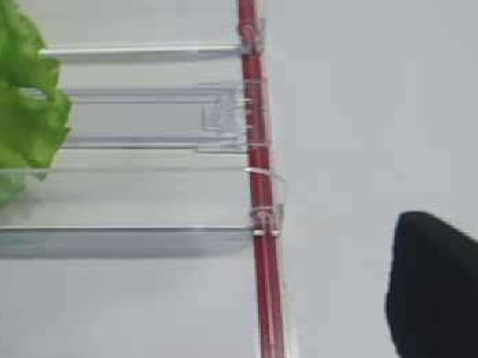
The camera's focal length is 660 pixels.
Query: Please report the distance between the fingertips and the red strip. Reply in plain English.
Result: 7.0 inches from the fingertips.
